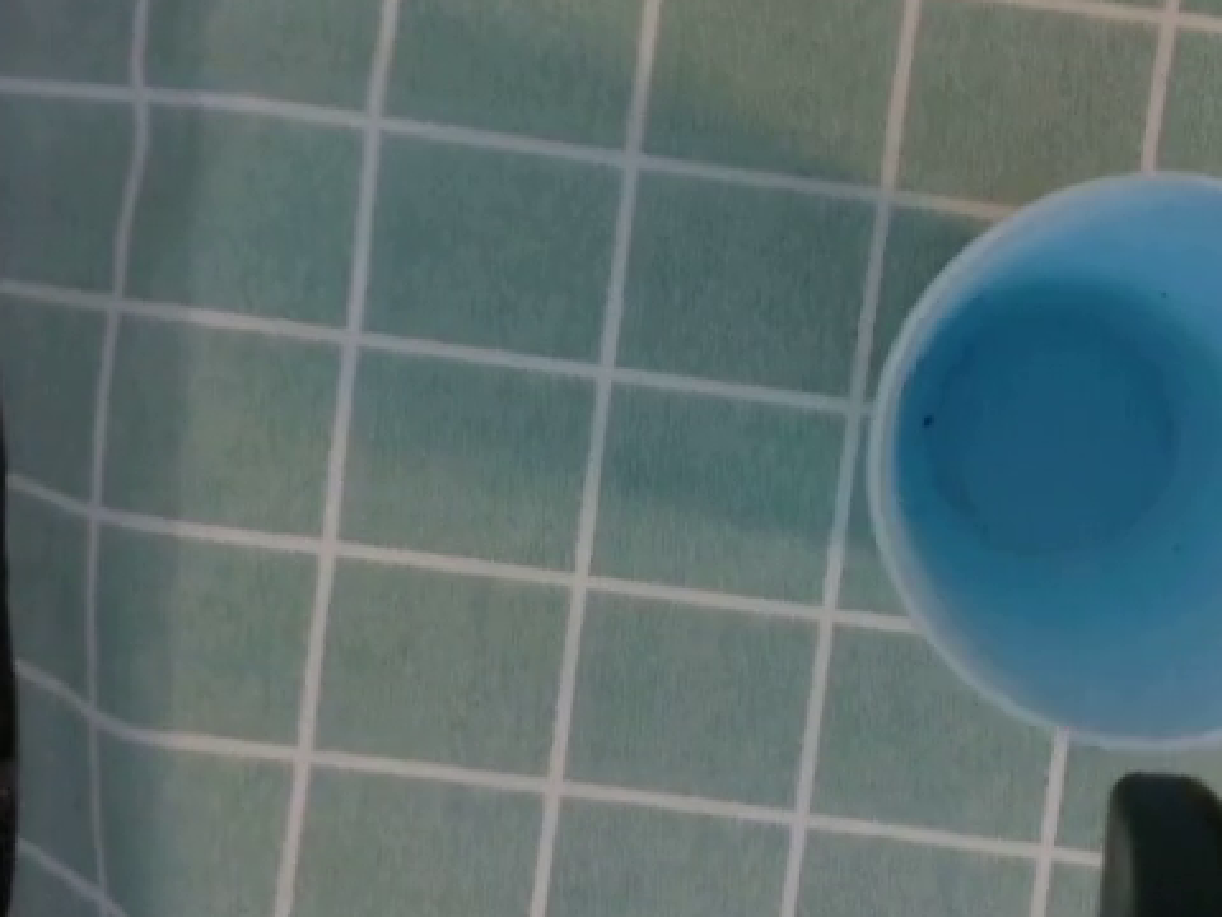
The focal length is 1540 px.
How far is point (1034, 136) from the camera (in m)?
0.328
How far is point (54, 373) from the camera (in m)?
0.332
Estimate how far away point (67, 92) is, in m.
0.330
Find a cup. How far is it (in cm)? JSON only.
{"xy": [1151, 462], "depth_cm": 32.8}
